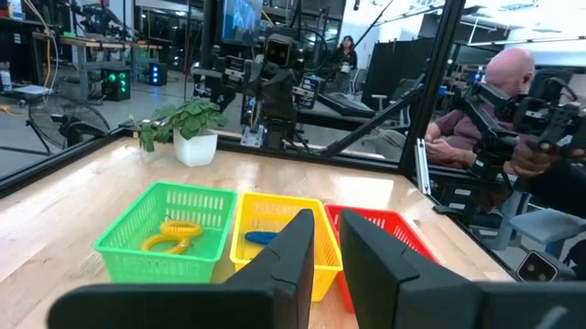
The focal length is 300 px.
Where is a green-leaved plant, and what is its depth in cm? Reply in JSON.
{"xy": [188, 118], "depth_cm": 54.3}
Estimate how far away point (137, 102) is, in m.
3.56
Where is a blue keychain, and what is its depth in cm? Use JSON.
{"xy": [257, 237], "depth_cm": 39.1}
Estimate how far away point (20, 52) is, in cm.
323.2
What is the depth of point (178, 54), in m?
3.74
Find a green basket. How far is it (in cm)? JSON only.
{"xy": [192, 204], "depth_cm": 40.4}
